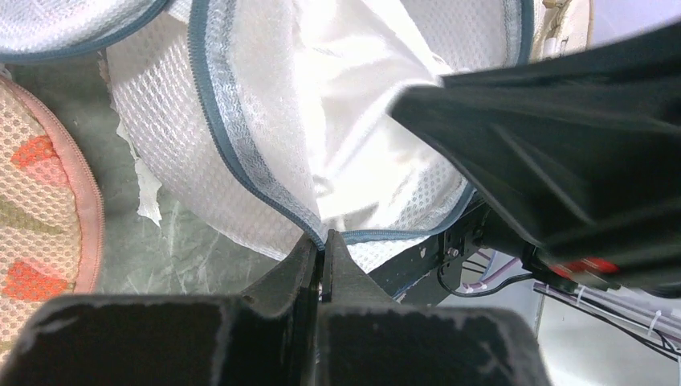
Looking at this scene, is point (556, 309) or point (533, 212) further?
point (556, 309)

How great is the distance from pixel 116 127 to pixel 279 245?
0.343ft

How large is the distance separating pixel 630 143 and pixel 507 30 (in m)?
0.085

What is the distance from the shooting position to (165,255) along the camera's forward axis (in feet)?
0.667

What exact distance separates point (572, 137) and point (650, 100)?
0.064ft

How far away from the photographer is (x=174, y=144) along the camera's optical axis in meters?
0.142

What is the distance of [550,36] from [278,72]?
16.31 inches

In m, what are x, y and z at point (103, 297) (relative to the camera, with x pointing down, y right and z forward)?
(0.010, -0.024, 0.035)

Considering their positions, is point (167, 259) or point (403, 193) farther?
point (167, 259)

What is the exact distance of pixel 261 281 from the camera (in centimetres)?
9.0

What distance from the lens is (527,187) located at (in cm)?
12.5

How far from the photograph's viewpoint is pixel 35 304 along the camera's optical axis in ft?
0.469

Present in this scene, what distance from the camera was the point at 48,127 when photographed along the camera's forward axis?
135 millimetres

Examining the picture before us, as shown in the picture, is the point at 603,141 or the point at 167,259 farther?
the point at 167,259

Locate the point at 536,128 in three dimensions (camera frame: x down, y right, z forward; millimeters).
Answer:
(-21, 62, 109)

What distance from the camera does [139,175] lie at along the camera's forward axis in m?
0.184

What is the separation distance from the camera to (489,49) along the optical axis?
0.163m

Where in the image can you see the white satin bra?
(361,104)
